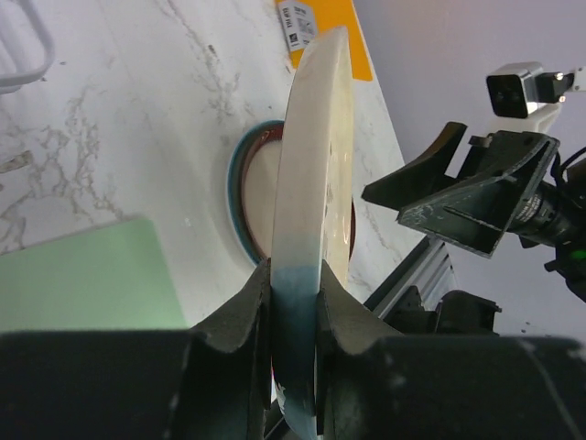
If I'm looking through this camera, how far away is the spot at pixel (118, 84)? The spot at pixel (118, 84) sits about 31.7 cm away.
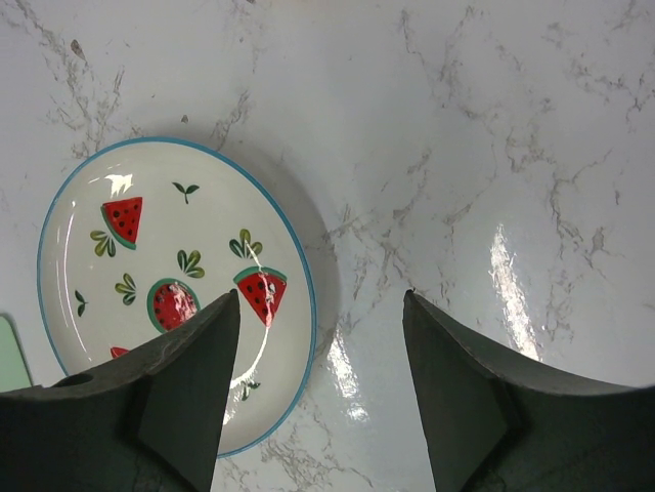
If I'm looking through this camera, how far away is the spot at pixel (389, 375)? The spot at pixel (389, 375) sits about 23.2 cm away.
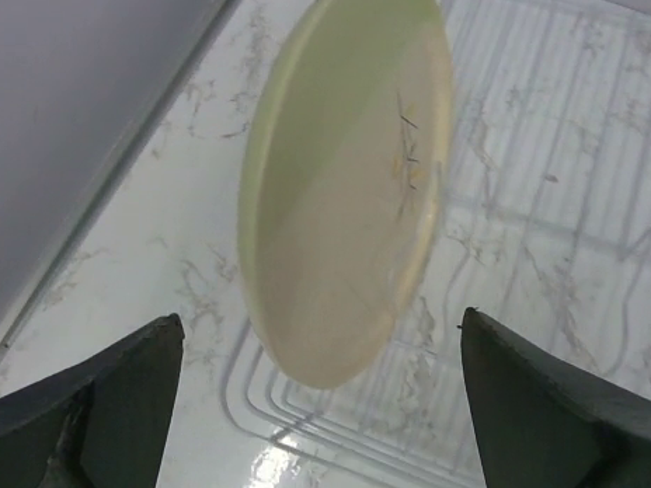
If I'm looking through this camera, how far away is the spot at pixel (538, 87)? The spot at pixel (538, 87) sits about 42.5 cm away.
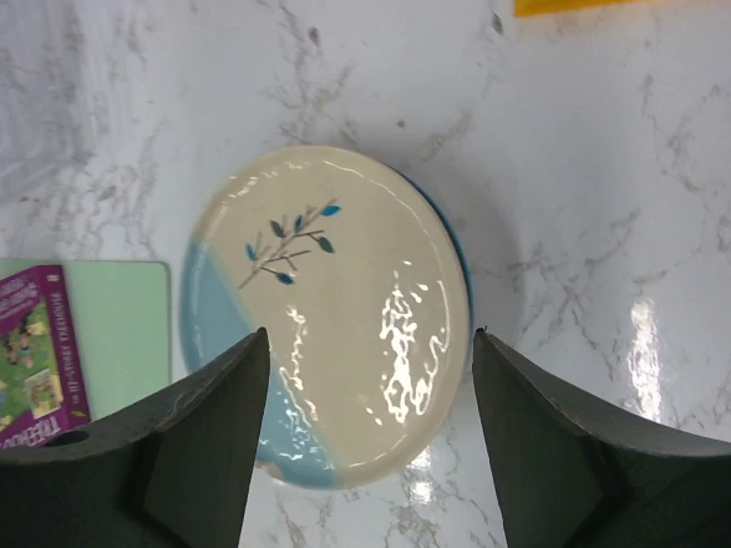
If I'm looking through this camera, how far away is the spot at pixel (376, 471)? The spot at pixel (376, 471) sits about 27.3 cm away.
